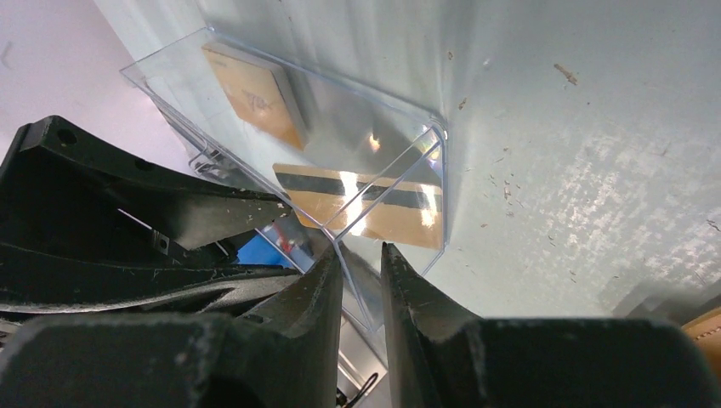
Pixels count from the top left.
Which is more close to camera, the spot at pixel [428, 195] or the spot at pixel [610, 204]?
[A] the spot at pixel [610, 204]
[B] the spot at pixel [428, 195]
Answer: A
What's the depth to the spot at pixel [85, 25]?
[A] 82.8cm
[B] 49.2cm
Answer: B
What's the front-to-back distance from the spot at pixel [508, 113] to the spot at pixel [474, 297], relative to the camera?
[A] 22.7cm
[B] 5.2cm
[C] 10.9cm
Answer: C
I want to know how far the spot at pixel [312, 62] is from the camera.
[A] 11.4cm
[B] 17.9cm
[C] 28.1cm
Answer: B
